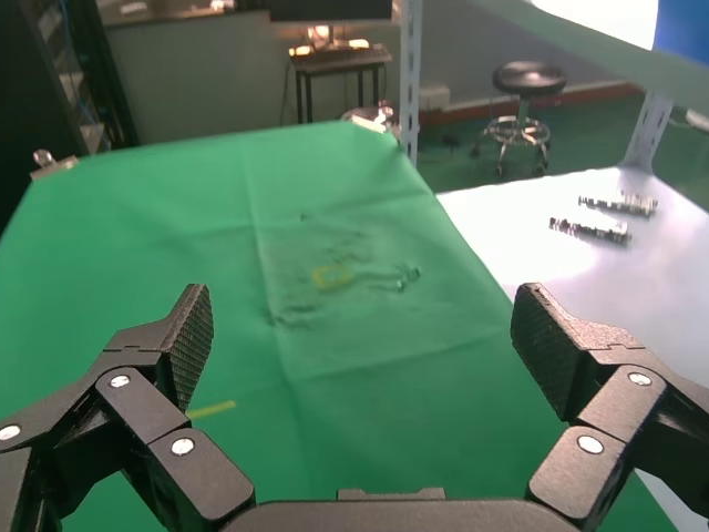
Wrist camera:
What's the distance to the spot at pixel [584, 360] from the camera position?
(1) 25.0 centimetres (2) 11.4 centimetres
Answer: (2)
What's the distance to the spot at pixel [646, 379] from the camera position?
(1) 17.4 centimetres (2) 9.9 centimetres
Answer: (2)
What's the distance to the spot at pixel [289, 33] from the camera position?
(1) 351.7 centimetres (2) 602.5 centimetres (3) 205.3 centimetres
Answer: (3)
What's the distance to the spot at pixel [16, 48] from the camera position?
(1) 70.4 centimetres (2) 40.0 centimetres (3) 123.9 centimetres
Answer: (3)
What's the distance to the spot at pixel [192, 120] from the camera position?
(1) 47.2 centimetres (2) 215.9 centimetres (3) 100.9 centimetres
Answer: (2)
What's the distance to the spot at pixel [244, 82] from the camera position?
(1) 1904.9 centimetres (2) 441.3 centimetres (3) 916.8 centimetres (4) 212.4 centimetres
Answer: (4)
